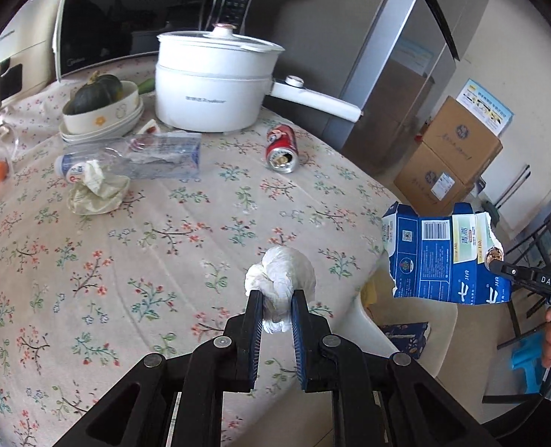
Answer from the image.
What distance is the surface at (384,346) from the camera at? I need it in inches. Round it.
11

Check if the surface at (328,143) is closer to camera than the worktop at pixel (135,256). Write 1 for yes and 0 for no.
0

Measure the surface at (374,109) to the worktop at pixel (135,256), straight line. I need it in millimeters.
634

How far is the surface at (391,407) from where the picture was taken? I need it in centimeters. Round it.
5

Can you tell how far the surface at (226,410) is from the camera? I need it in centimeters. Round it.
14

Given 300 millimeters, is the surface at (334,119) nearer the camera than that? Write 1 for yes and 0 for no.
0

